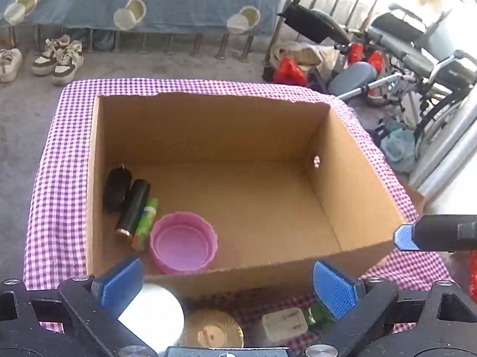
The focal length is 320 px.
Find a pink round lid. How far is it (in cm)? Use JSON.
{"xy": [184, 241], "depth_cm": 32.9}
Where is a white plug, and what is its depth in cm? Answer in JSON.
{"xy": [284, 325], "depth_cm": 26.0}
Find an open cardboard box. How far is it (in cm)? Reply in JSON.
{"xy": [358, 180], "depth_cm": 36.5}
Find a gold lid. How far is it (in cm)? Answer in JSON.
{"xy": [213, 329], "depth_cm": 24.6}
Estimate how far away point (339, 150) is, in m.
0.40
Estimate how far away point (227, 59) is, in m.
1.67
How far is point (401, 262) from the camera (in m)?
0.40
